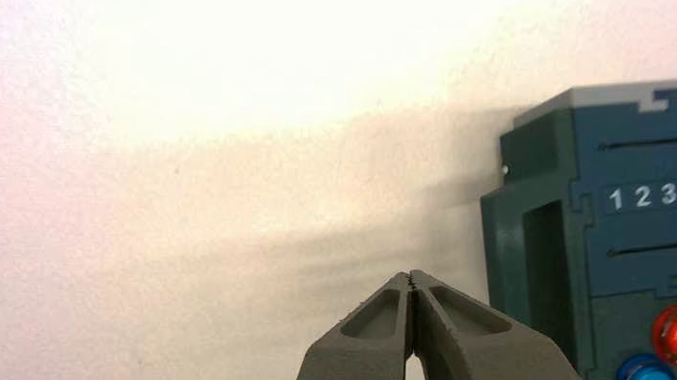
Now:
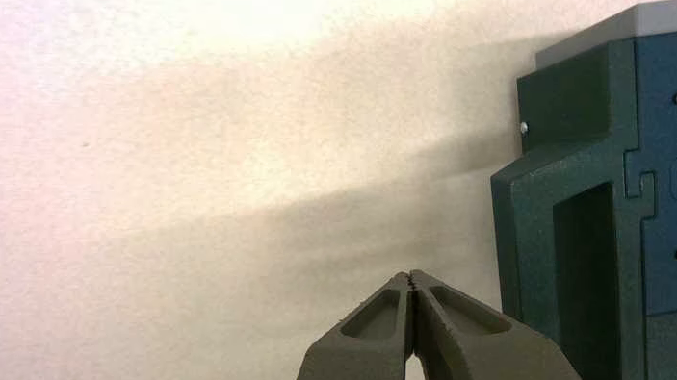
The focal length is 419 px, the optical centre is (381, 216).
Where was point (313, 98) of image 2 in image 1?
[349, 145]
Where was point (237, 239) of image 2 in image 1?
[284, 248]
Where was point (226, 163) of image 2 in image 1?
[281, 190]
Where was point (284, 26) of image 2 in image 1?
[331, 93]
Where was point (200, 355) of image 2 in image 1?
[247, 343]
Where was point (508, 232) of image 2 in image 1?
[492, 233]
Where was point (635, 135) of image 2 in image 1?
[575, 170]
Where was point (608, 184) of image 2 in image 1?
[558, 201]
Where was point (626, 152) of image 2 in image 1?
[570, 180]
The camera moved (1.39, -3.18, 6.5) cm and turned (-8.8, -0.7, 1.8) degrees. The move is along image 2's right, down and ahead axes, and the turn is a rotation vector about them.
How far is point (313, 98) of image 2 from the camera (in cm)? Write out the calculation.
Match in image 1: (349, 145)
Lens distortion: small
Without the rotation = (349, 145) rotated by (8.8, 0.7, -1.8) degrees = (350, 78)
Disparity in x = 350 - 313 = 37 px
Pixels from centre = 350 - 381 = -31 px
Depth = (focal length * move right - pixels from centre * move ahead) / disparity = (419 * 1.39 - (-31) * 6.5) / 37 = (582.41 - (-201.5)) / 37 = 783.91 / 37 = 21.2 cm
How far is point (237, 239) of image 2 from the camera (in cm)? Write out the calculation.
Match in image 1: (284, 248)
Lens distortion: small
Without the rotation = (284, 248) rotated by (8.8, 0.7, -1.8) degrees = (289, 186)
Disparity in y = 186 - 239 = -53 px
Pixels from centre = 186 - 216 = -30 px
Depth = (focal length * move down - pixels from centre * move ahead) / disparity = (419 * (-3.18) - (-30) * 6.5) / (-53) = (-1332.42 - (-195)) / (-53) = -1137.42 / (-53) = 21.5 cm
